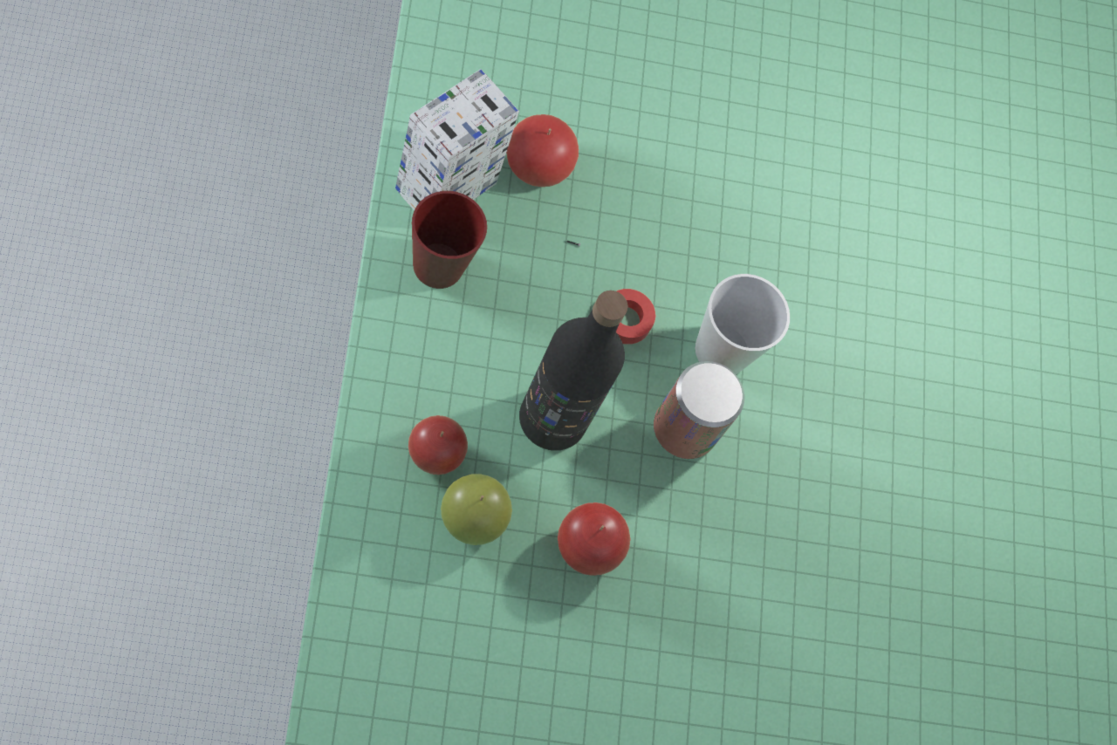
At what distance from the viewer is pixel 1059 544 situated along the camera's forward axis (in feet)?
6.288

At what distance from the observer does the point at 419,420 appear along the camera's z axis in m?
1.832

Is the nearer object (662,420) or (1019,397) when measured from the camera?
(662,420)

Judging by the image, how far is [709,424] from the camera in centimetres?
177.3

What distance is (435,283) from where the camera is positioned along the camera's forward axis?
1878 millimetres

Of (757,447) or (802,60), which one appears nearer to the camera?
(757,447)

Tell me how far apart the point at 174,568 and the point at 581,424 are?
1.105 meters

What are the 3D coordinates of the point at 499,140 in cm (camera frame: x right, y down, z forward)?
(-6.3, -24.9, 183.9)

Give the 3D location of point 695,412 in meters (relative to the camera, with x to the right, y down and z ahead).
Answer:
(0.142, 0.041, 1.773)

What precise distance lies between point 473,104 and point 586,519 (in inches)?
17.76

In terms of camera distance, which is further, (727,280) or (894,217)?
(894,217)

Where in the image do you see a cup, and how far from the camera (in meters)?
(742,322), 1.920 meters

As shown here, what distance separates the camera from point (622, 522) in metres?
1.766

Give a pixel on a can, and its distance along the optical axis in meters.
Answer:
(698, 410), 1.775 meters

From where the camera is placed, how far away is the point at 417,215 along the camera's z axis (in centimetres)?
182.0

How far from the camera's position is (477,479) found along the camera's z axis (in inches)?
69.06

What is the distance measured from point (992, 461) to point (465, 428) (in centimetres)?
60.3

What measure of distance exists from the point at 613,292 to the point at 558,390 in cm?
15.4

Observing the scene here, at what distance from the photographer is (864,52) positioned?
212.1cm
